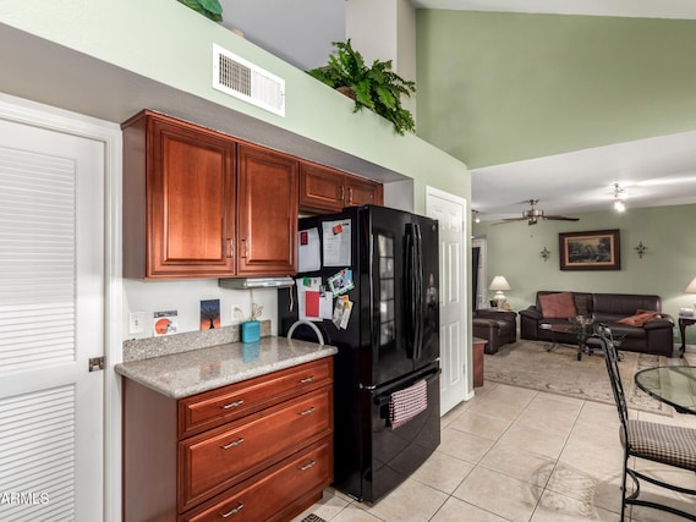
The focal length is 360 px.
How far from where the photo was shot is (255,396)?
5.88 feet

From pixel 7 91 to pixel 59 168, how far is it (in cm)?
35

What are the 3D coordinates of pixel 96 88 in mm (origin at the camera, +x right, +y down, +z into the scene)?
(-1055, -723, 1525)

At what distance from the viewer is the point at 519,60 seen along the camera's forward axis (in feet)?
11.4

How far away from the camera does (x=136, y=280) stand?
1.94 metres

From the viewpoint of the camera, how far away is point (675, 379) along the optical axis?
215 centimetres

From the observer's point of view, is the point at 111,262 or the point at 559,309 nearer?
the point at 111,262

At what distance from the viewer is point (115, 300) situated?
1893 mm

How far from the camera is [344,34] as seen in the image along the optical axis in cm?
424

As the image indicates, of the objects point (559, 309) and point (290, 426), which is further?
point (559, 309)

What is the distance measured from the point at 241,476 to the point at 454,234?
2.75 m

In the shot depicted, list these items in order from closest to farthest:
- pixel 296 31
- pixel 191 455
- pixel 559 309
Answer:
pixel 191 455 < pixel 296 31 < pixel 559 309

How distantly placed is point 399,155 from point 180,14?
168 cm

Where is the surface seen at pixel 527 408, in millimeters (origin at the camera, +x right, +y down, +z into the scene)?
(1820, 1497, 3608)

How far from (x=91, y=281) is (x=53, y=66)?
989 millimetres

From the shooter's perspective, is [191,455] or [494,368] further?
[494,368]

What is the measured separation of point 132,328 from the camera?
1.95 m

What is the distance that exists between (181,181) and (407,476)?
232 centimetres

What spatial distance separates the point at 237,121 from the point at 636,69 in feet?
10.6

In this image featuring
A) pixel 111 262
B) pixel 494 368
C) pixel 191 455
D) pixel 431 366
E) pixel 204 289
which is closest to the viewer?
pixel 191 455

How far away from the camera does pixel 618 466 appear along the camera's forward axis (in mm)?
2517

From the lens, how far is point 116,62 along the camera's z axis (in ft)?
4.36

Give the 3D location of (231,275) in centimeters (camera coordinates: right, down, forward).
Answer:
(-65, 8, 203)
